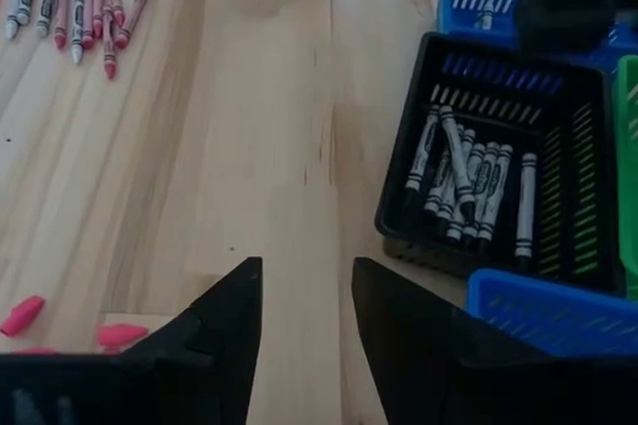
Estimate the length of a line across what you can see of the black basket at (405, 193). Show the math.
Actual span ≈ 11.3 cm
Edges: (395, 143), (616, 193)
Apparent span = √((616 − 395)² + (193 − 143)²) = 227 px
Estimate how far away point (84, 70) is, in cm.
32.7
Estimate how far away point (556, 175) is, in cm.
24.7
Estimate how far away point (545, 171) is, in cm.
25.8
